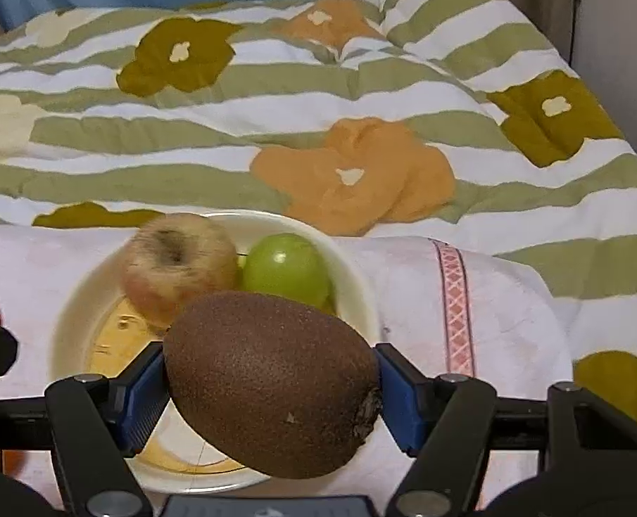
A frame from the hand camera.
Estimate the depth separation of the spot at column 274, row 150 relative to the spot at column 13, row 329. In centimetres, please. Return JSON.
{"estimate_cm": 42.4}

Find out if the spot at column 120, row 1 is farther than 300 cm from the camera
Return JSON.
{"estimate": false}

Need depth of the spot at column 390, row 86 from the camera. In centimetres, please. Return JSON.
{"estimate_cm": 80.4}

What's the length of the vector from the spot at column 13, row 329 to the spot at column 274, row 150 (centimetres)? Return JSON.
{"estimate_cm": 49.9}

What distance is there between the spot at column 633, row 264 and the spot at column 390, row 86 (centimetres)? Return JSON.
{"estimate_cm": 46.7}

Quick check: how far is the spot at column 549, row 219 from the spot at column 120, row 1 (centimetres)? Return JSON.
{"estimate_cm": 137.4}

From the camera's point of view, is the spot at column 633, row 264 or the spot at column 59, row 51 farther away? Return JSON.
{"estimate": "spot at column 59, row 51"}

